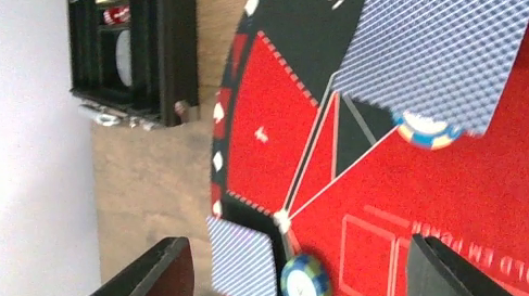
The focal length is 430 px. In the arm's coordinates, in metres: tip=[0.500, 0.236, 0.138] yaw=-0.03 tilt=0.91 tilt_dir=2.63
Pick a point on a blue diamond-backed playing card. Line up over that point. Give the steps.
Blue diamond-backed playing card: pixel (432, 49)
Spot straight below the gripper: (517, 181)
Offset right in the picture ≈ -0.035 m
Offset up in the picture ≈ 0.055 m
Picture right, in the arm's axes = (cos(yaw), sin(yaw)) = (cos(-0.03), sin(-0.03)) = (1.000, -0.030)
Picture up, in the arm's axes = (-sin(yaw), cos(yaw)) = (0.030, 1.000)
Move = offset right × picture right + offset up × picture up = -0.035 × (1.000, -0.030) + 0.055 × (0.030, 1.000) = (-0.033, 0.056) m
New position = tip + move = (0.500, 0.236) + (-0.033, 0.056) = (0.467, 0.292) m
Length of the move = √((-0.033)² + 0.056²) = 0.065 m
Lined up before moving (within 0.02 m)? 0.065 ≥ 0.02, so no
